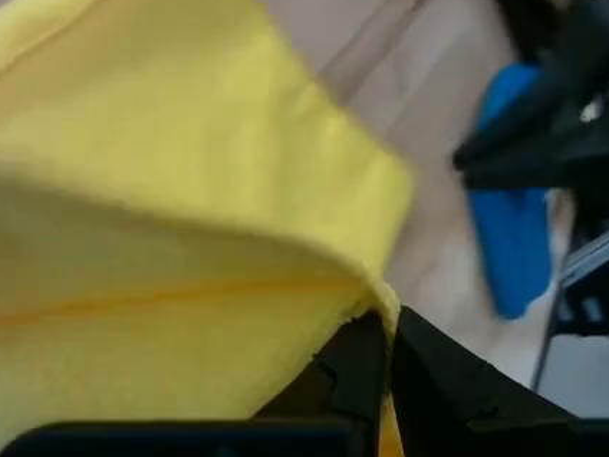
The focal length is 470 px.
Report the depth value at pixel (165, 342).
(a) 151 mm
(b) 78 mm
a
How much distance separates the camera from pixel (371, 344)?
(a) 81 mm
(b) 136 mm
a
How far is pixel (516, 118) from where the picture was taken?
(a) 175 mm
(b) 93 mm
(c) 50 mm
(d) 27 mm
a
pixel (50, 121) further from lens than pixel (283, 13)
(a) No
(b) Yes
a
